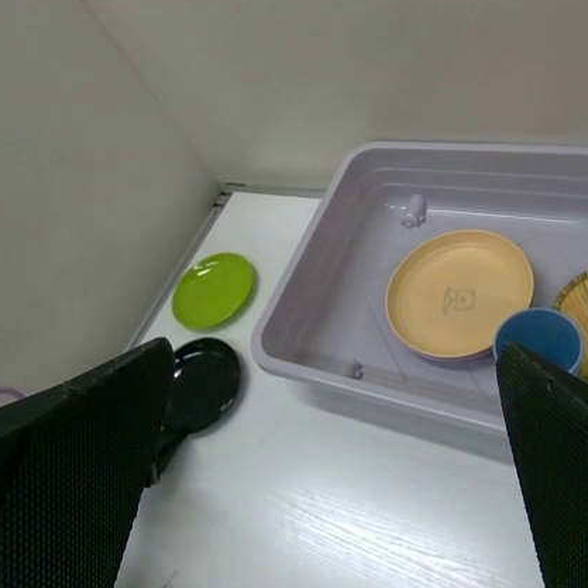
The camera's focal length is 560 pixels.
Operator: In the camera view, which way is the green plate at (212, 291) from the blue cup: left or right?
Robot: Left.
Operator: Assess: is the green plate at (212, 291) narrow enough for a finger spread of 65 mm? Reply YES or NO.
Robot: NO.
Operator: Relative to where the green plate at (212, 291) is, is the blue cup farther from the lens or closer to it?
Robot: Closer.
